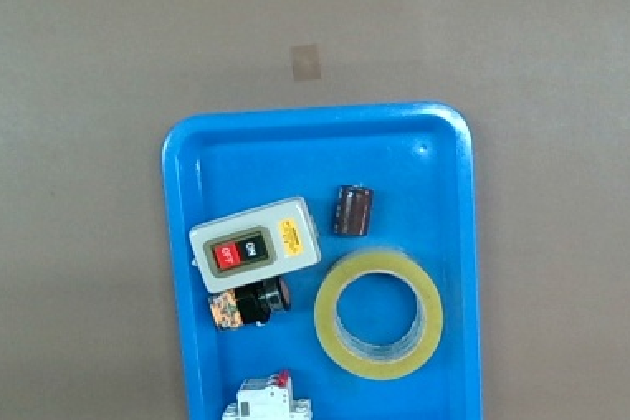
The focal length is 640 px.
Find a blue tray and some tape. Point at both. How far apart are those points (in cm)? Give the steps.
Blue tray: at (230, 164), depth ≈ 57.1 cm
Tape: at (377, 362), depth ≈ 55.6 cm
Gap in the image plane ≈ 21.8 cm
Depth gap = 57.1 - 55.6 = 1.5 cm
Straight-line distance = √(gap in the image plane² + depth gap²) = √(21.8² + 1.5²) = 21.9 cm
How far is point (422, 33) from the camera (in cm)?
55.8
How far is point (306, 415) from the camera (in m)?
0.576
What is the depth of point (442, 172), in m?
0.575
